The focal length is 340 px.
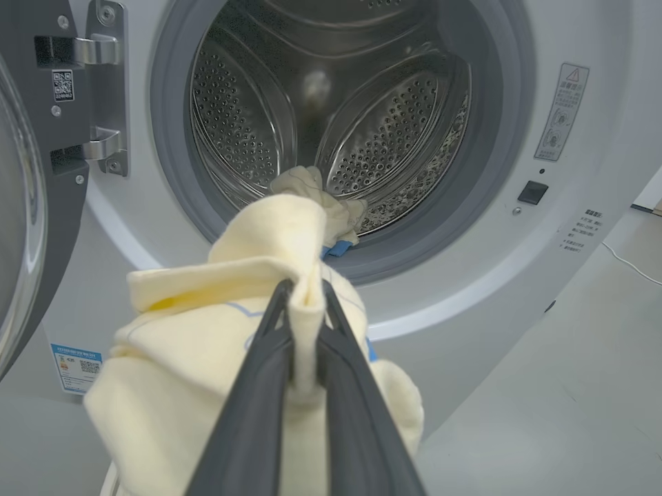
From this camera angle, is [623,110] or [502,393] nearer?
[623,110]

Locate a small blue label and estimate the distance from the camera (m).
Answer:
[76, 368], 0.438 m

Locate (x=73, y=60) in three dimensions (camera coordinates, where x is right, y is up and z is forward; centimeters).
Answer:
(-17.6, 12.9, 20.8)

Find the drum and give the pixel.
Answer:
(385, 131)

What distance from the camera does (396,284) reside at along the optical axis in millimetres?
404

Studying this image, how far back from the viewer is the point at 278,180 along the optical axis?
415 mm

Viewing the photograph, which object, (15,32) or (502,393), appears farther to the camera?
(502,393)

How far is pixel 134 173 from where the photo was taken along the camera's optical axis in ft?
0.99

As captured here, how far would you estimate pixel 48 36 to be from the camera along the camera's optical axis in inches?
7.12

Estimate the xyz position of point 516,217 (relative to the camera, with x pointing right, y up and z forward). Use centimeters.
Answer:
(18.7, 3.1, 35.8)

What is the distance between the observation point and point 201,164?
1.085 ft

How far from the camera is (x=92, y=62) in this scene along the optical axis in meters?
0.22

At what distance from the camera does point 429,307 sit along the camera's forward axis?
0.42 m

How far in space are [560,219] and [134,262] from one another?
432 mm

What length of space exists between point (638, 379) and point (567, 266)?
3.098ft

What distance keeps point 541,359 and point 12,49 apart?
45.01 inches

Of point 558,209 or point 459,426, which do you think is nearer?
point 558,209

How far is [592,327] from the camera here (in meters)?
1.16

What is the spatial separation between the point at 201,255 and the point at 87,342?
0.21m
